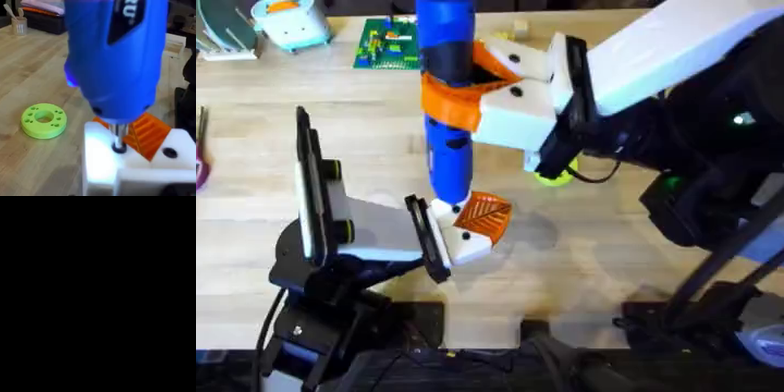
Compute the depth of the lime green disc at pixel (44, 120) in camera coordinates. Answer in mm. Approx. 391mm.
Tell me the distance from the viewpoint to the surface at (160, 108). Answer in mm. Approx. 495mm.
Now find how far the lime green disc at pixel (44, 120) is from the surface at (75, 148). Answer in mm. Approx. 90mm.
